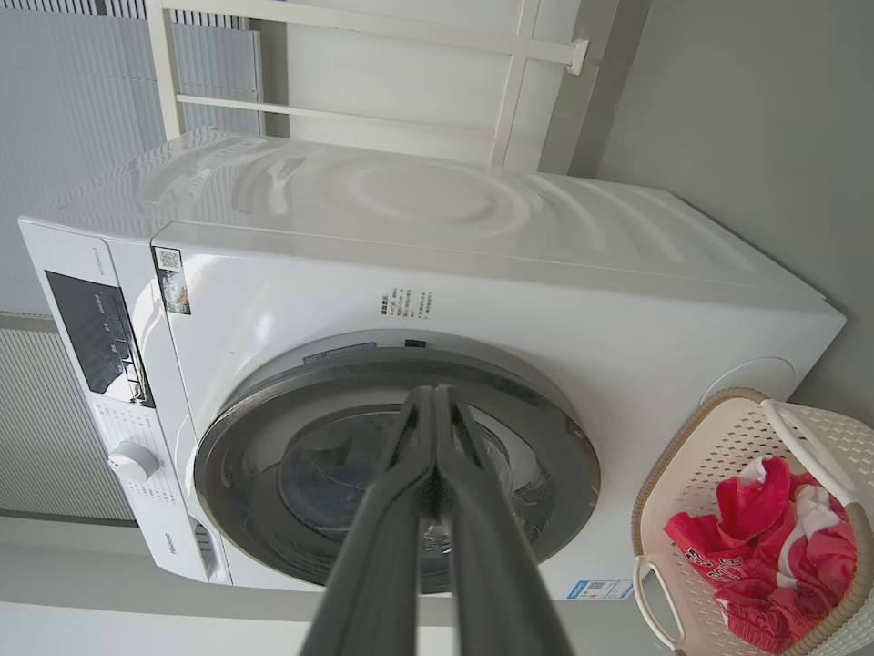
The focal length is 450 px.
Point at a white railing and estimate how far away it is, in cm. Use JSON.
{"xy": [516, 44], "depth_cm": 103.6}
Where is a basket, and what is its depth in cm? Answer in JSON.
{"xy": [743, 426], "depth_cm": 47.2}
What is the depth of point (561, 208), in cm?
61.6
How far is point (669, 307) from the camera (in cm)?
42.2
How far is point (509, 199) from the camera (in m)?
0.627
